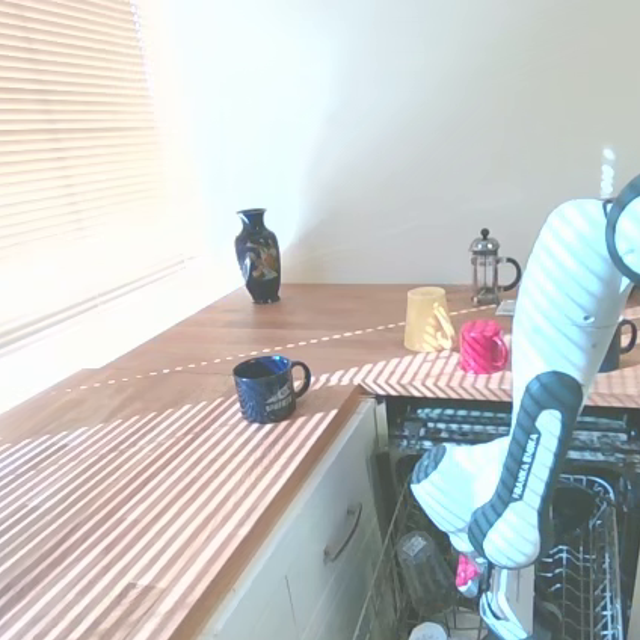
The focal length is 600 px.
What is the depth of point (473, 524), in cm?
69.8
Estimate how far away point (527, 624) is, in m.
0.799
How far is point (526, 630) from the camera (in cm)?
78.9
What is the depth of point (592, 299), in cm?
59.9
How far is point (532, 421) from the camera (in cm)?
62.8
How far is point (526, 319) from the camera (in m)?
0.640
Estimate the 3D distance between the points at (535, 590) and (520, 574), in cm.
5.4
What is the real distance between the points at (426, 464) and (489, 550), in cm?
15.0
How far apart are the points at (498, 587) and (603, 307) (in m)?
0.406
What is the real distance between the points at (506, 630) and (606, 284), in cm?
47.4
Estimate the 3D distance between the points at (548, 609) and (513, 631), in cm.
12.2
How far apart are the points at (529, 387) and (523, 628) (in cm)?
35.9
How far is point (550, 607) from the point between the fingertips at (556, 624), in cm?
3.4
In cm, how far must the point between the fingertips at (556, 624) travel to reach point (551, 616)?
3.8
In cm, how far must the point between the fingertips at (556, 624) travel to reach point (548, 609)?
4.4
